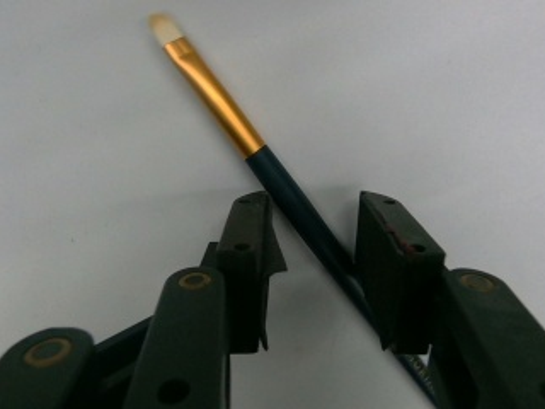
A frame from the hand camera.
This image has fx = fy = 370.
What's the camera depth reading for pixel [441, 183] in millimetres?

105 millimeters

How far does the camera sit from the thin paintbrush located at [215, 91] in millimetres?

99 millimeters

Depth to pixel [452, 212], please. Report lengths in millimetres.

106 millimeters

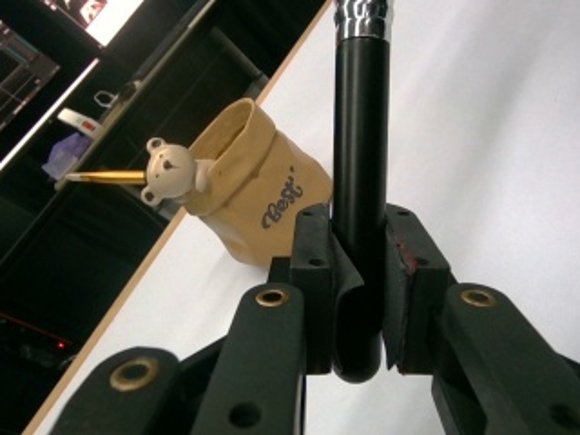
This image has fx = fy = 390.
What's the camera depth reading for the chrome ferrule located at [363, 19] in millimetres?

90 millimeters

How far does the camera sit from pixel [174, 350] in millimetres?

291 millimeters

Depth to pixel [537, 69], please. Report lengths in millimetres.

192 millimeters

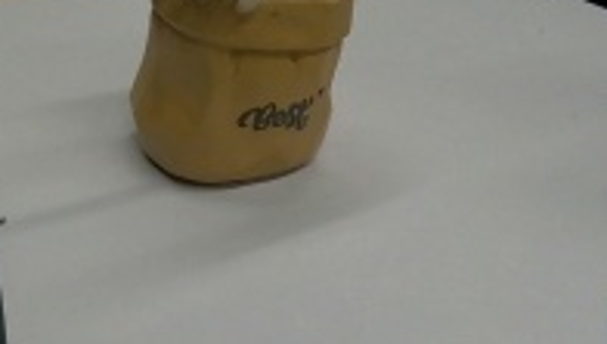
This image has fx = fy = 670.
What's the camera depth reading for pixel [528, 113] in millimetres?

387 millimeters

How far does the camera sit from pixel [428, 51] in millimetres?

447 millimeters

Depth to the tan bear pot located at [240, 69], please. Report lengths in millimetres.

242 millimeters

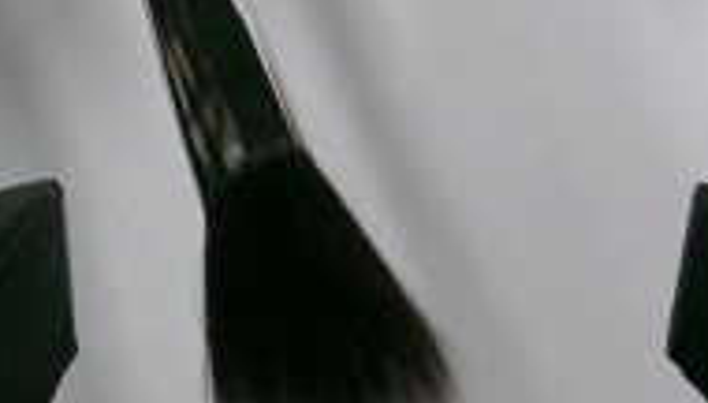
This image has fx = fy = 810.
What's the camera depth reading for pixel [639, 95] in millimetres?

231 millimeters

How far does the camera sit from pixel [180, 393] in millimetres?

217 millimeters

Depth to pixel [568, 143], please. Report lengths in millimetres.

229 millimeters

